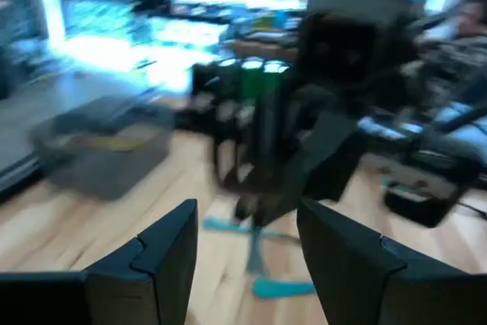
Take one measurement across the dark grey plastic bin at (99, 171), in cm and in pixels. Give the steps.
True span ~ 20.5 cm
Edges: (46, 174), (173, 122)
Span in the image = sqrt((173 - 46)**2 + (174 - 122)**2) = 137 px
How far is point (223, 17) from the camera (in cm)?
337.6
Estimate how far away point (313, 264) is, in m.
0.093
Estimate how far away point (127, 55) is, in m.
3.849
